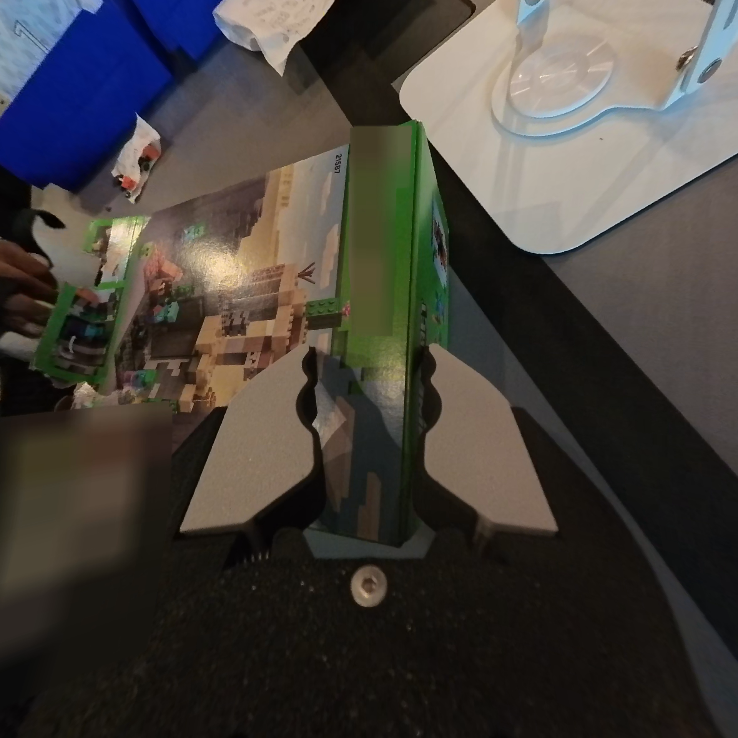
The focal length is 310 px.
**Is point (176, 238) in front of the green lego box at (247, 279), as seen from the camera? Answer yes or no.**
no

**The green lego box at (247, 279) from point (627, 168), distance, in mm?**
238

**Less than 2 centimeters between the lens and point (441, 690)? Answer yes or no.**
no

